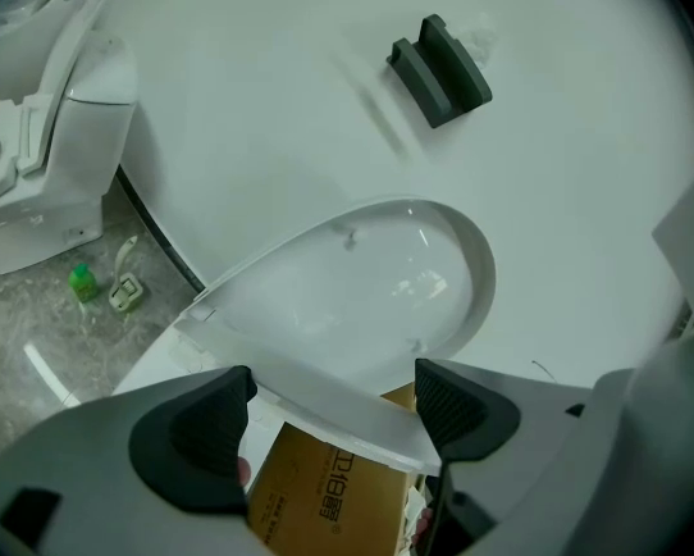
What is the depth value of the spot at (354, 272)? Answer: 298mm
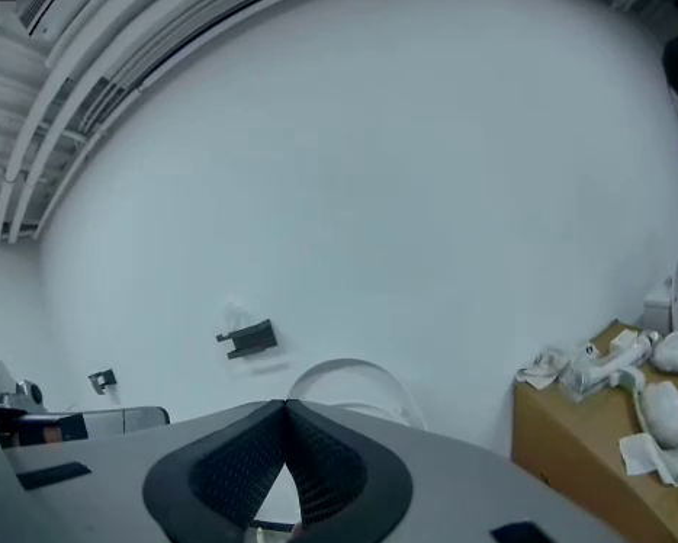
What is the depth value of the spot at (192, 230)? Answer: 701mm
